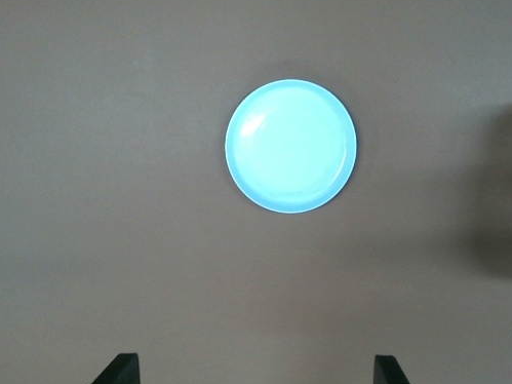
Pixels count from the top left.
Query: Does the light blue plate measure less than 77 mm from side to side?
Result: no
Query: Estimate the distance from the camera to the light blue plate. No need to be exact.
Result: 570 mm
